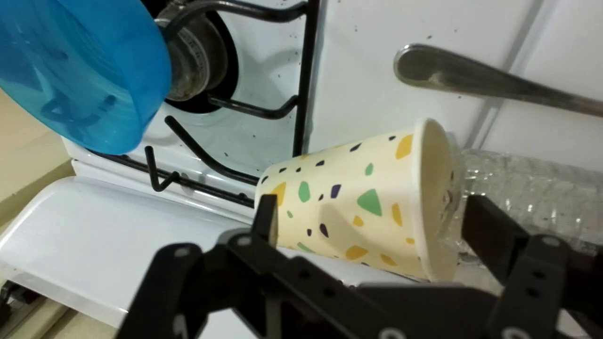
Question: Depth-wise, the blue container at (93,70) or the cream cup at (349,188): which comes first?
Answer: The cream cup

Question: Pick the farther one: the spot at pixel (234,157) or the spoon at (452,70).
Answer: The spot at pixel (234,157)

Question: Give me the range from the camera to the spot at pixel (250,122).
Answer: About 28.5 cm

Question: Compute the depth difference, the spot at pixel (545,203) minus the spot at pixel (393,308).
Answer: About 8.4 cm

Question: Answer this for the image: the spot at pixel (383,30) closer to the camera than the spot at pixel (529,319)?
Answer: No

